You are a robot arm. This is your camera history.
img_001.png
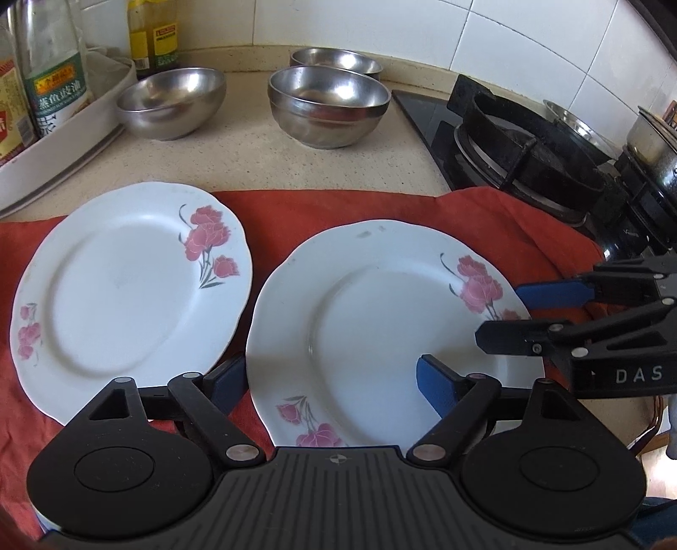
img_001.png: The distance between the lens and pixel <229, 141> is ten inches.
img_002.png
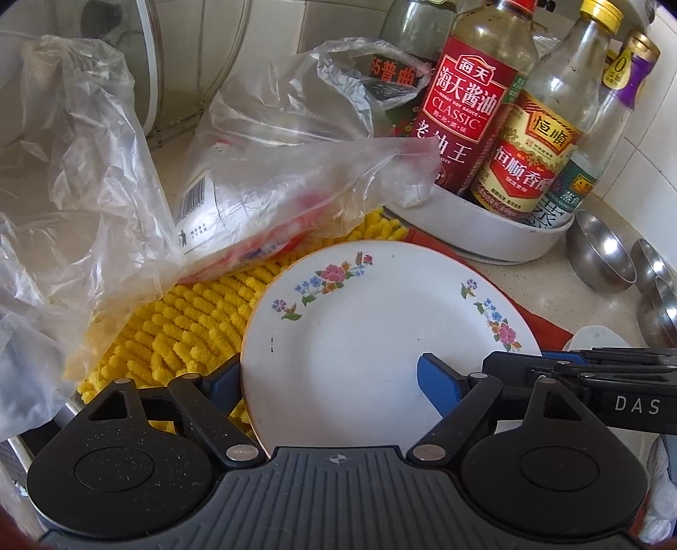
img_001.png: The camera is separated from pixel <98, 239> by seven inches.
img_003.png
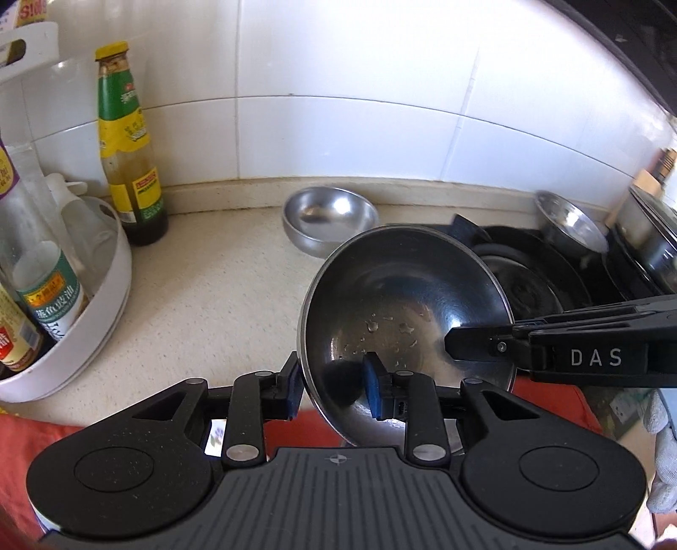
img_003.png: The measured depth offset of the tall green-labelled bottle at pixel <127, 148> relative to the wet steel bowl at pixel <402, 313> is four inches.
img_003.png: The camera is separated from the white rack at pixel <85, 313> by nine inches.
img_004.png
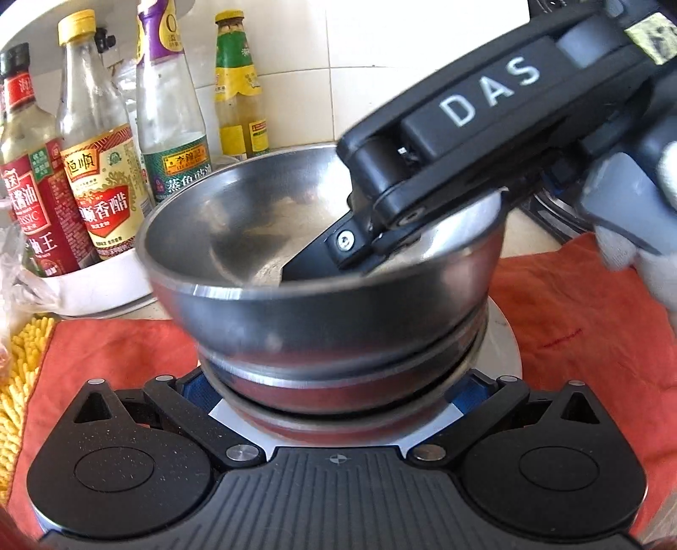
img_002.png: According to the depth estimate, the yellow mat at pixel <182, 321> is six inches from the camera.
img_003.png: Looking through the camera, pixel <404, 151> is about seventeen inches away.
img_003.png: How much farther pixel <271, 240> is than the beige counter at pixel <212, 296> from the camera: three inches.
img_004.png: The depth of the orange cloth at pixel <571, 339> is seven inches.
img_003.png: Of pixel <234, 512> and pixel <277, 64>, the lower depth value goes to pixel <234, 512>.
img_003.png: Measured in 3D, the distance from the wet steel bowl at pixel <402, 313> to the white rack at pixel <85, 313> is eleven inches.
